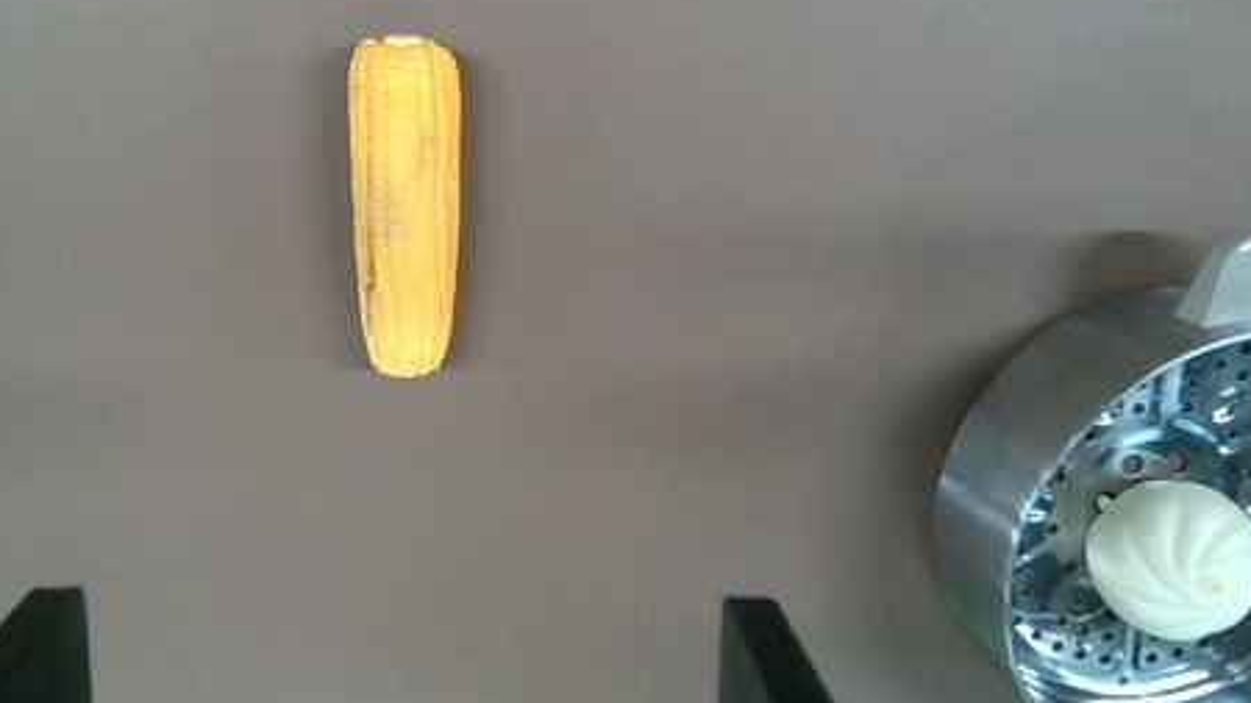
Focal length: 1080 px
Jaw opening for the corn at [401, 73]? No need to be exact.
5 cm
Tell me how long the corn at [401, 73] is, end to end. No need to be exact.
15 cm
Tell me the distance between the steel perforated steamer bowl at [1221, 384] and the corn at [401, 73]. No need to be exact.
44 cm
